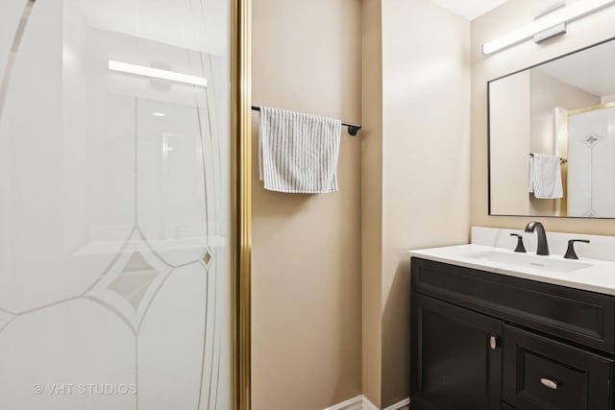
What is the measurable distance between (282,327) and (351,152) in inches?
37.8

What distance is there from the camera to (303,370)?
4.64 feet

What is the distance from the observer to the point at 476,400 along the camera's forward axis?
1.18 metres

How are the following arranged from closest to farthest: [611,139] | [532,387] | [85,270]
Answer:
[85,270]
[532,387]
[611,139]

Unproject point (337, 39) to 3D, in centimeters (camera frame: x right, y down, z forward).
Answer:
(16, -87, 151)

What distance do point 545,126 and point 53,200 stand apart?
206 cm

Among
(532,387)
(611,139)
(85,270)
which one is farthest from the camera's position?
(611,139)

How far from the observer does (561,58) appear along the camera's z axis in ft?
4.76

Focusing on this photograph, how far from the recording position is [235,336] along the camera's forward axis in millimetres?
1035

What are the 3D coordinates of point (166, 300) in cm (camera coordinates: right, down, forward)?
(-42, 29, 87)

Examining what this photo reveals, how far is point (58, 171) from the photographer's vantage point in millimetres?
708

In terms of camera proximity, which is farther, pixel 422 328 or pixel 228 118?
pixel 422 328

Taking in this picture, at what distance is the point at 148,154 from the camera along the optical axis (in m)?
0.83

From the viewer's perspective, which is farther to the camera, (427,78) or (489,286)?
(427,78)

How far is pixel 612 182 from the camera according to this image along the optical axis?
1.29m

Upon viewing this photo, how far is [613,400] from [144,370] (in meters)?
1.35

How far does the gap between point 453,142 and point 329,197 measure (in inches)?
34.2

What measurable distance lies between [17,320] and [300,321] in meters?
1.02

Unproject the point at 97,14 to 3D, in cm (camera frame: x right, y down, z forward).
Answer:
(-55, -50, 75)

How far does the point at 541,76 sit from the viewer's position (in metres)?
1.53

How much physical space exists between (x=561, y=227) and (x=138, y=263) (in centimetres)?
187

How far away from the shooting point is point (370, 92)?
152 cm

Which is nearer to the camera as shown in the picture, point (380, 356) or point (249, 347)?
point (249, 347)
